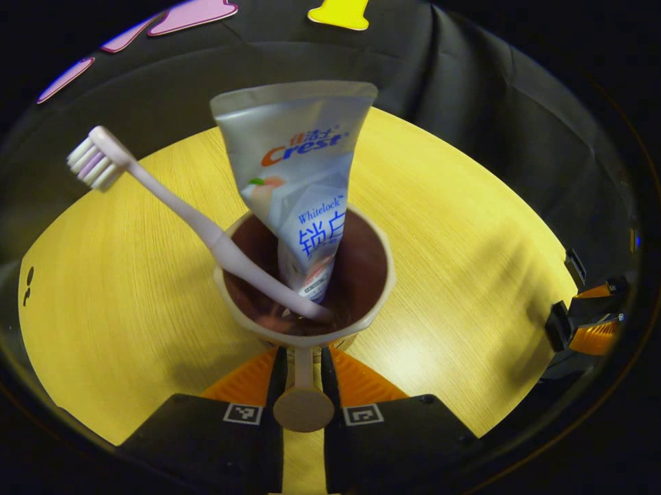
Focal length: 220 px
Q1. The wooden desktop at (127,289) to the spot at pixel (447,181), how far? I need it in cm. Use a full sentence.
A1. The vector from the wooden desktop at (127,289) to the spot at pixel (447,181) has a length of 46.6 cm.

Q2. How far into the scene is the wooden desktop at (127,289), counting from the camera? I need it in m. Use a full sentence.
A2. From the lens, the wooden desktop at (127,289) is about 0.163 m away.

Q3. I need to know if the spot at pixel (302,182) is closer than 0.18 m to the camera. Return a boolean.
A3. true

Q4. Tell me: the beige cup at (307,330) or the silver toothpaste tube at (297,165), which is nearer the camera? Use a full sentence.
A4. Of the beige cup at (307,330) and the silver toothpaste tube at (297,165), the shallower in depth is the silver toothpaste tube.

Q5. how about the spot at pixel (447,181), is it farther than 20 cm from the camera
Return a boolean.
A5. true

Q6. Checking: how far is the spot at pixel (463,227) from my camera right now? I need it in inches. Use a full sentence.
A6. From where the picture was taken, the spot at pixel (463,227) is about 9.9 in away.

